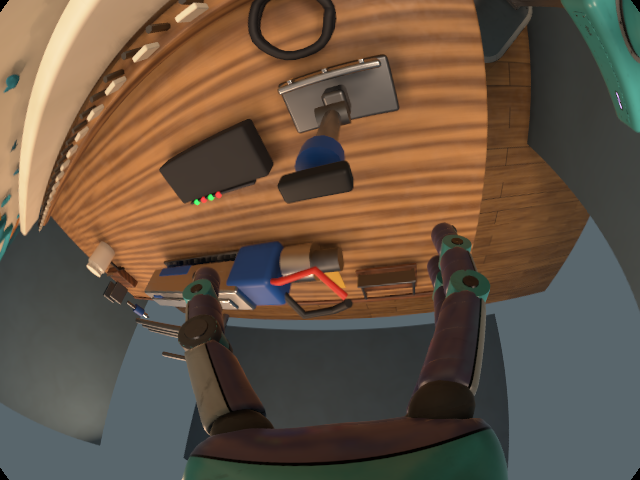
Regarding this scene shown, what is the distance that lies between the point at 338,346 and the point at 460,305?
3372 mm

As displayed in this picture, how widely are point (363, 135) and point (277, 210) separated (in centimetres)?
33.8

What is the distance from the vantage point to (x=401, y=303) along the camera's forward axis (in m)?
2.48

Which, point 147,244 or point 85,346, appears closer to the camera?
point 147,244

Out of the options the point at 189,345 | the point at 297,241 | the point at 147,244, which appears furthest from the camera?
the point at 147,244

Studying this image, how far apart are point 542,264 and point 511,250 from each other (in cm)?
64.6

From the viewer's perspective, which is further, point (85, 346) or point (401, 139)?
point (85, 346)

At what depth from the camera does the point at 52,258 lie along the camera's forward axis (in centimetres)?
139.3

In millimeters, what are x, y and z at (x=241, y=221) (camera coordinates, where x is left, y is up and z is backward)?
(260, 61, -752)

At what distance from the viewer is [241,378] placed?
60mm

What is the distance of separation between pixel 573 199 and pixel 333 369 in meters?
3.31

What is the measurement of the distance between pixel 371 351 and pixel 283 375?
1.31 m

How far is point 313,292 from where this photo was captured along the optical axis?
1038 mm

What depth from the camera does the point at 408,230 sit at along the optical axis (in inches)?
27.03

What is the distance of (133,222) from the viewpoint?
2.773ft

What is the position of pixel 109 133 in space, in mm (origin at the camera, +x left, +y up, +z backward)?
(702, 355, -509)

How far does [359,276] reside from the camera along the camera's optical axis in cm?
81.2

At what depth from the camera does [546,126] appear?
71.8 centimetres

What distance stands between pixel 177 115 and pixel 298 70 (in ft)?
1.11

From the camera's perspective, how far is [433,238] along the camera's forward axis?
0.351 feet

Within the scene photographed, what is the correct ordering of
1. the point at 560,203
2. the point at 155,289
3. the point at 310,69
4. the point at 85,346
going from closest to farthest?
the point at 310,69 → the point at 155,289 → the point at 560,203 → the point at 85,346

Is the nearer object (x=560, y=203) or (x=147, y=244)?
(x=147, y=244)

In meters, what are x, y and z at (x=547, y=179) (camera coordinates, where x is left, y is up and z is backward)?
(-1.600, 0.425, -1.076)
